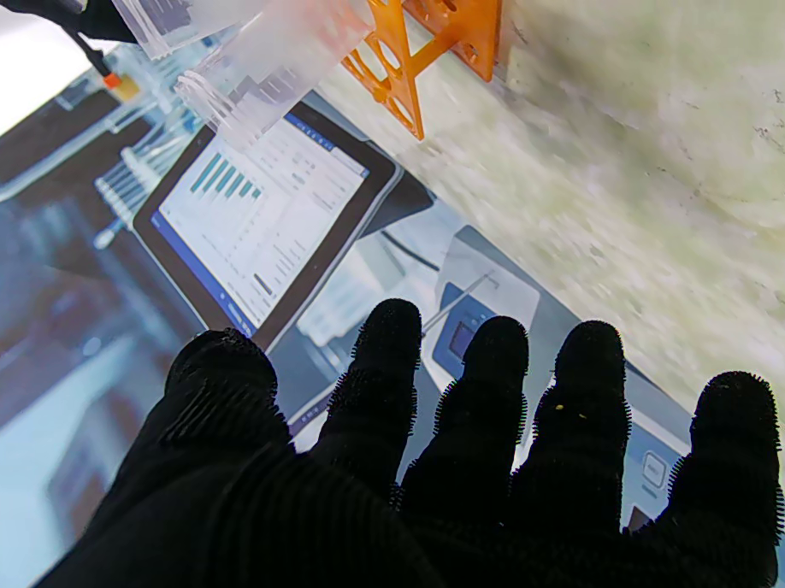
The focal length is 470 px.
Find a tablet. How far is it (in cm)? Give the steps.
Position in the image: (249, 223)
Opposite edges: (189, 303), (326, 118)
Span in pixels = √((326 - 189)² + (303 - 118)²) = 230 px
Real span ≈ 38.1 cm
Depth = focal length × real span / span in pixels = 470 × 38.1 / 230 = 77.9 cm
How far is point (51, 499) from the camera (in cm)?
64.5
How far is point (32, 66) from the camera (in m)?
0.930
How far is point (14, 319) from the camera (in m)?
0.754
